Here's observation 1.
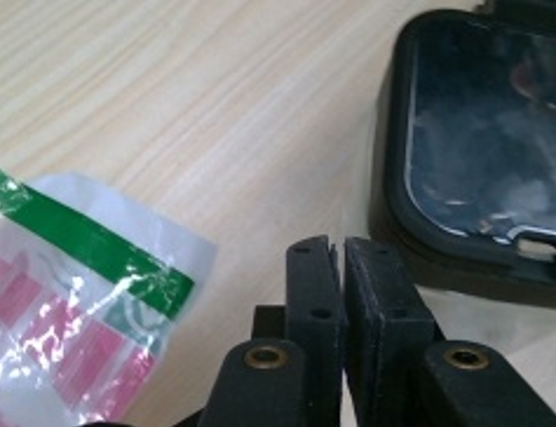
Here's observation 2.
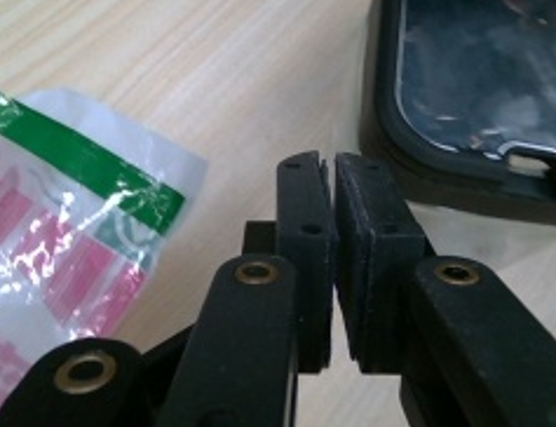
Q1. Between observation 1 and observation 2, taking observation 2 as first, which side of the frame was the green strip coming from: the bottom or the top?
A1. the top

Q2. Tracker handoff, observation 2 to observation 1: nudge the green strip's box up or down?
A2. down

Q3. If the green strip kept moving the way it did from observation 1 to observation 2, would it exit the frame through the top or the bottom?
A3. the top

